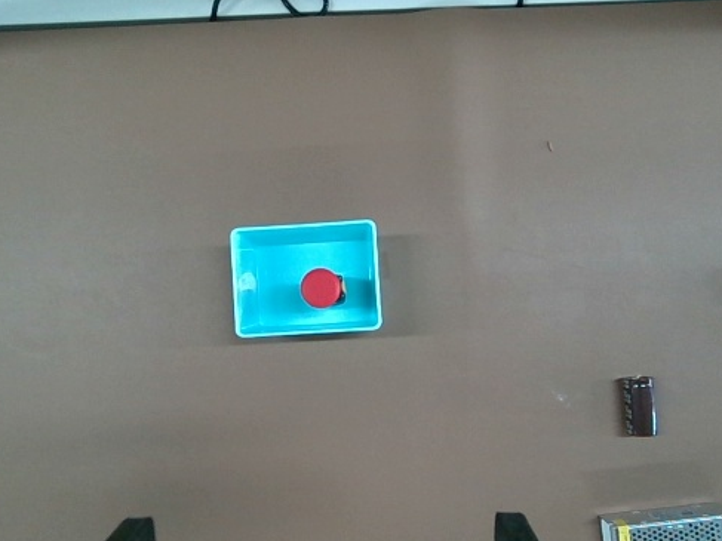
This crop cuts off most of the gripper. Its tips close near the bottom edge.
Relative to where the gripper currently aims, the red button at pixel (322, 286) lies 3.1 centimetres left and 5.2 centimetres up.
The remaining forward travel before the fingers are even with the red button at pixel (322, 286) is 39.4 centimetres.
